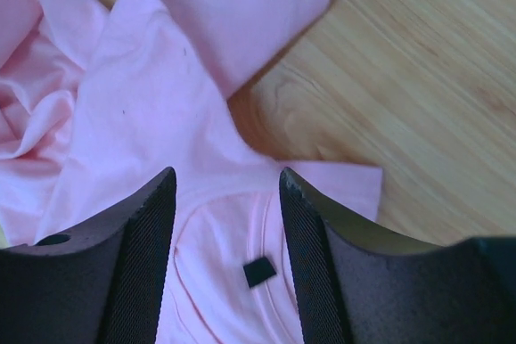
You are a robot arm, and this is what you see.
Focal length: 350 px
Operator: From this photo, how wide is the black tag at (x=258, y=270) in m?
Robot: I'd put it at 0.019 metres.
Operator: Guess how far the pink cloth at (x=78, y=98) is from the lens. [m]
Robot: I'd estimate 0.226 metres.
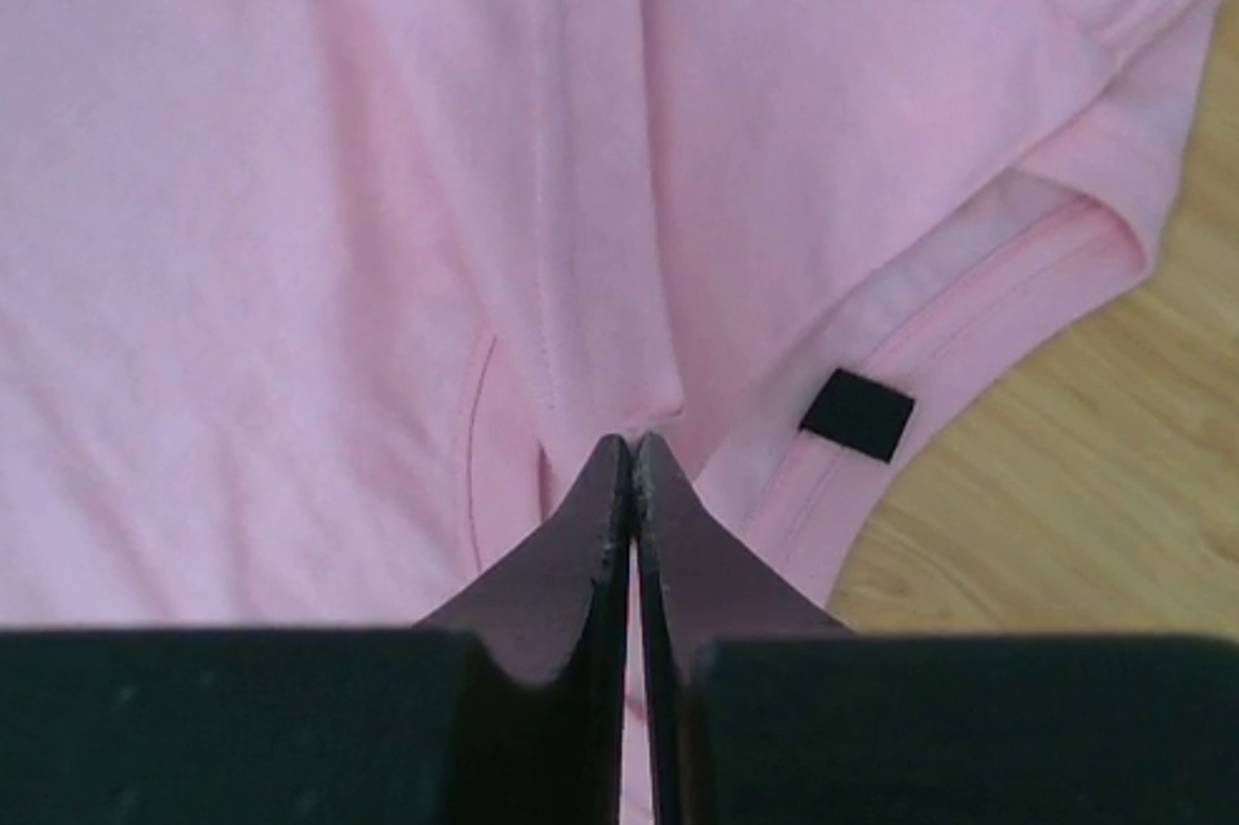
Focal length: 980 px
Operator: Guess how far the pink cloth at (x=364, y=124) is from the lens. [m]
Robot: I'd estimate 0.216 metres.
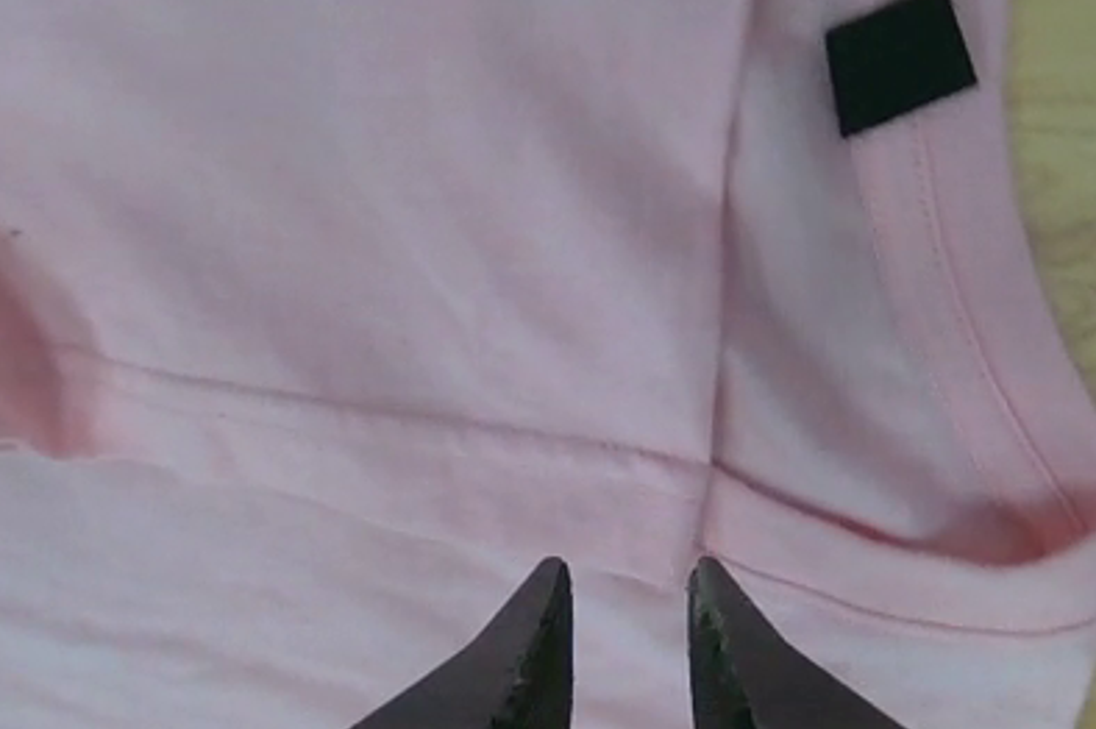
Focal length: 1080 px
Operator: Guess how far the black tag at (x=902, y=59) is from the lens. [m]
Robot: I'd estimate 0.158 metres.
